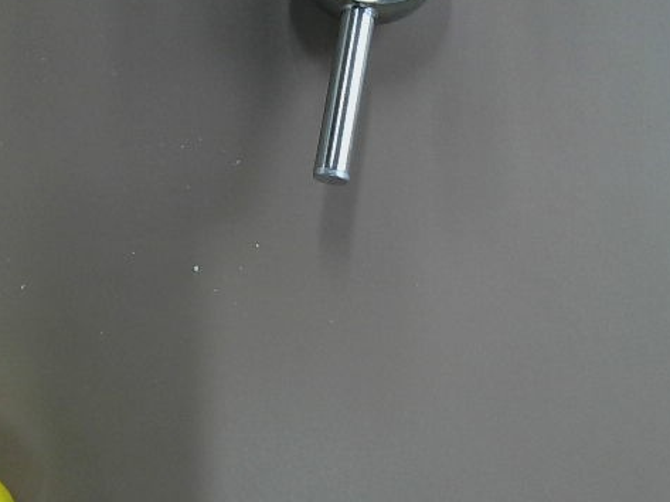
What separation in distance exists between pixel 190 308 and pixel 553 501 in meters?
0.24

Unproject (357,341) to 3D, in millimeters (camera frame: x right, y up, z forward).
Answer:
(13, -52, 380)

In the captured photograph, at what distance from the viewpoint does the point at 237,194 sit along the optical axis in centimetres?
38.1

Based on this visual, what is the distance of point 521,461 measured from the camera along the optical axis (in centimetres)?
38.1

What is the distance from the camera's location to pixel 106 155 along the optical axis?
1.244ft

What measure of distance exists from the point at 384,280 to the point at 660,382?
0.572 feet

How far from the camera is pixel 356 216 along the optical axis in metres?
0.38

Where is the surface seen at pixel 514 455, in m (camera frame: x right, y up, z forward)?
(0.104, -0.118, 0.381)

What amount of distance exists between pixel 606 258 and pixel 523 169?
0.07 meters

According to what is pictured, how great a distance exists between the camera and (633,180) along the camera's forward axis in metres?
0.39

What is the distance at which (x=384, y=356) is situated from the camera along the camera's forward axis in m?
0.38

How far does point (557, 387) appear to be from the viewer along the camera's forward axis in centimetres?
38.3

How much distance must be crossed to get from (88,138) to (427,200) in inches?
7.85

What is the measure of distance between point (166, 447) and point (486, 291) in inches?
8.00

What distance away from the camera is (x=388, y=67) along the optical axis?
1.265ft

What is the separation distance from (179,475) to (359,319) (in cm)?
13.3

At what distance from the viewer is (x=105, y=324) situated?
376 mm

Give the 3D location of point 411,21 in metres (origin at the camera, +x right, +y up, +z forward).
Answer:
(0.046, 0.137, 0.387)
